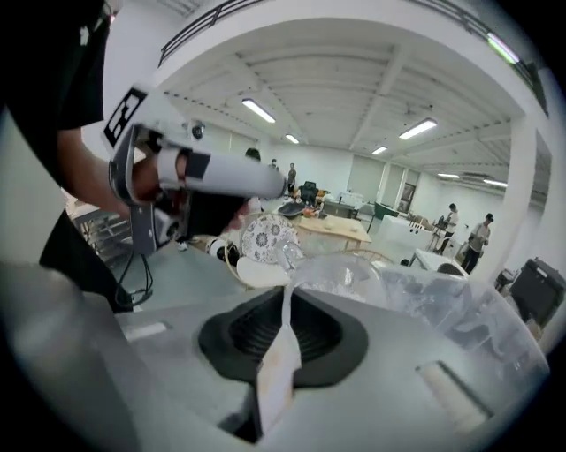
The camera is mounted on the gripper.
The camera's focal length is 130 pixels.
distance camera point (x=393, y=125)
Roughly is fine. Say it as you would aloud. Two hundred seventeen centimetres
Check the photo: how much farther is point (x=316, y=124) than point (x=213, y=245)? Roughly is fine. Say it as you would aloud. One hundred eighty-three centimetres
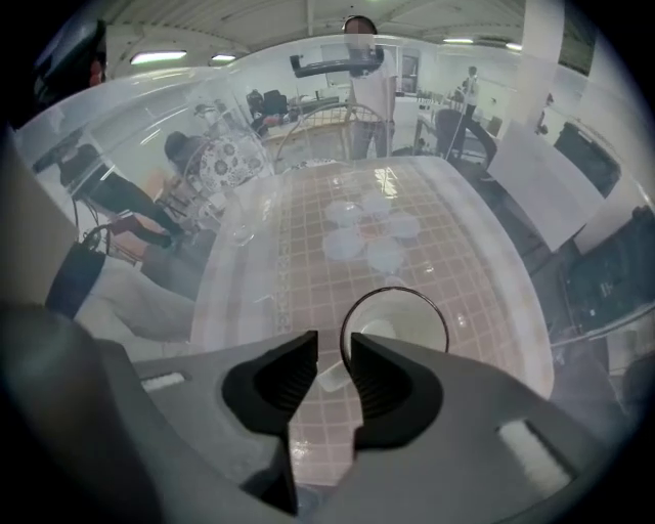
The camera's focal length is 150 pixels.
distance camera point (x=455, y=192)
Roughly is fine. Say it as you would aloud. Twenty-nine centimetres
